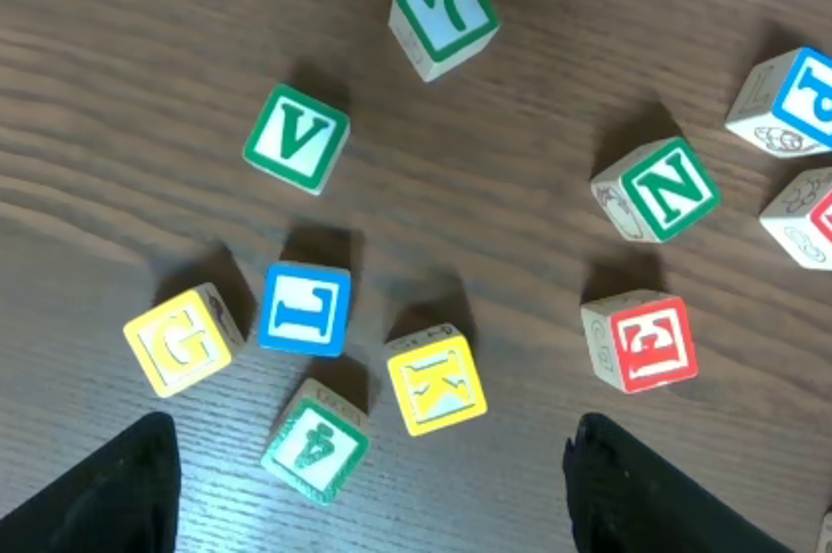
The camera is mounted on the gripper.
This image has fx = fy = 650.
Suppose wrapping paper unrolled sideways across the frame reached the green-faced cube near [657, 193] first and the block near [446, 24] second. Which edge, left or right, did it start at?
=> right
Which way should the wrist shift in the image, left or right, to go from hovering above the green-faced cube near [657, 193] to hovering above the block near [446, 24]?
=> left
